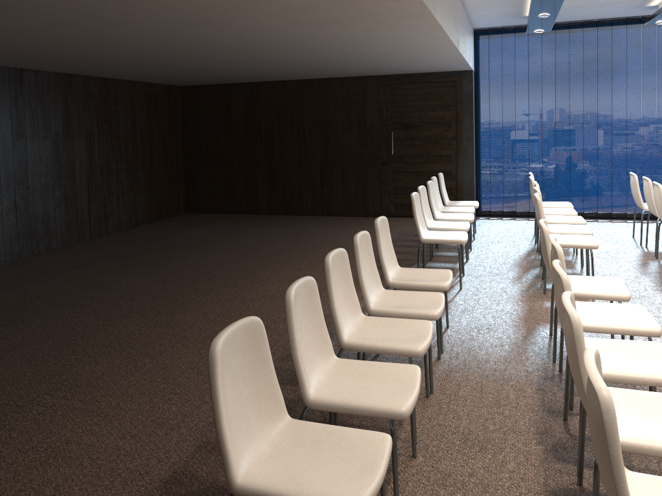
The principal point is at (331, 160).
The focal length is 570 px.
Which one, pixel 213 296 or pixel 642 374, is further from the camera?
pixel 213 296

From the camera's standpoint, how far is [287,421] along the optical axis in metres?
2.14

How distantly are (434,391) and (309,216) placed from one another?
22.6ft

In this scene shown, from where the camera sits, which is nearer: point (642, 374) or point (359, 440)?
point (359, 440)

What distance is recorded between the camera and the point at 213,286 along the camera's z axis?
577 cm

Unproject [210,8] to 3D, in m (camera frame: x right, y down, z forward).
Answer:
(-0.86, -1.09, 4.05)

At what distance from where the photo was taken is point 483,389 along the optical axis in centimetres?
338

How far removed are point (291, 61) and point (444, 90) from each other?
314 centimetres

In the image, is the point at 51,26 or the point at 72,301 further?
the point at 72,301

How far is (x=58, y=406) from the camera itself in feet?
10.9

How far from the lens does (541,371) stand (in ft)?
11.8

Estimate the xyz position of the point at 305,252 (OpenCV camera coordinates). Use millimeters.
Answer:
(-327, 1174, 7253)

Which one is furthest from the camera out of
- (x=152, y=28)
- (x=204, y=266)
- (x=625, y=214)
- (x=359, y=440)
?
(x=625, y=214)

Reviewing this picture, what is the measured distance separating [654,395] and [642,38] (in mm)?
7769

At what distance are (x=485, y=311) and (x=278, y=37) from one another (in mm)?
3104

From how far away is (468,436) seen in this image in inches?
113

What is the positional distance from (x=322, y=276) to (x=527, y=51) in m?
5.46

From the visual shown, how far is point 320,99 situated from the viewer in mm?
10042

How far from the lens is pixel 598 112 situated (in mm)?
8904

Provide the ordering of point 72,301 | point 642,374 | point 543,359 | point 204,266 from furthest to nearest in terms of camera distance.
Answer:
point 204,266 → point 72,301 → point 543,359 → point 642,374

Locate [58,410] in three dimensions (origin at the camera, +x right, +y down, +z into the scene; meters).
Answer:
(-1.57, 1.44, 3.26)

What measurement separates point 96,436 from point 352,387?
148cm

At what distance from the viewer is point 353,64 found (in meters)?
8.00
